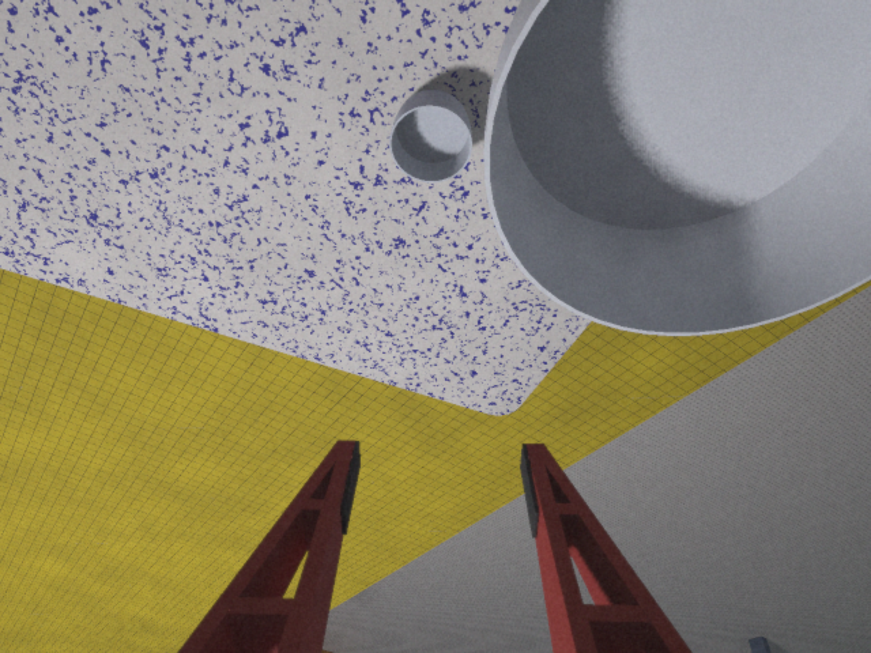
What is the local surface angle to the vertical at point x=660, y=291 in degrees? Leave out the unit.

6

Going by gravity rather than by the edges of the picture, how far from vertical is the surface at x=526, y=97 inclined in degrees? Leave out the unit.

90

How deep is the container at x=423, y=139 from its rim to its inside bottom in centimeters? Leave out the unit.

1.7

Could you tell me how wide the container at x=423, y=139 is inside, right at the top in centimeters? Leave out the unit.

3.8

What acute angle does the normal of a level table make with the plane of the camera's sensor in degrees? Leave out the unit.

46

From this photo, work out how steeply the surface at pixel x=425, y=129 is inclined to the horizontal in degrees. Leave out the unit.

0

